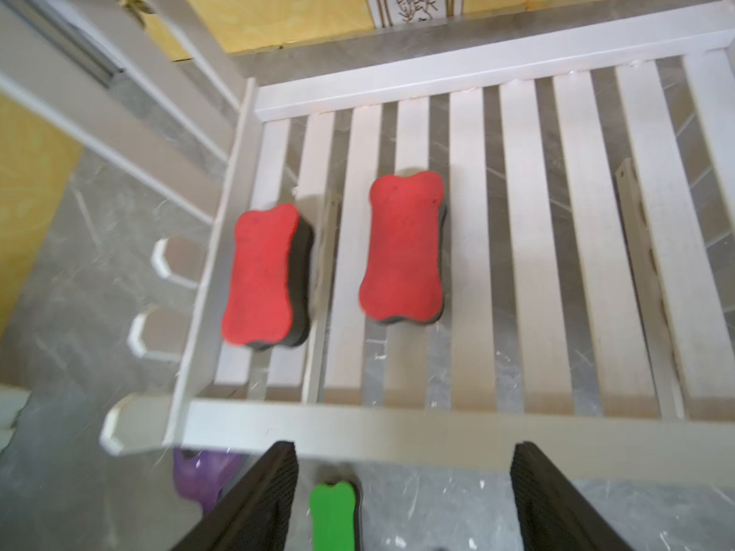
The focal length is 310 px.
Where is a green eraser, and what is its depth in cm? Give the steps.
Position in the image: (331, 502)
Opposite edges: (312, 519), (355, 519)
Size in the image = 355 - 312 = 43 px
True size ≈ 3.5 cm
Distance = focal length · true size / size in the image = 310 · 3.5 / 43 = 25.2 cm
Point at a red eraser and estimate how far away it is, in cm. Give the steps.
Position in the image: (399, 293)
Opposite edges: (400, 319), (402, 177)
Size in the image = √((402 - 400)² + (319 - 177)²) = 142 px
True size ≈ 6.8 cm
Distance = focal length · true size / size in the image = 310 · 6.8 / 142 = 14.8 cm
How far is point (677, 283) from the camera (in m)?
0.137
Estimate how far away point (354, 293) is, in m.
0.168
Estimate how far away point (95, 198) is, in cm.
42.9
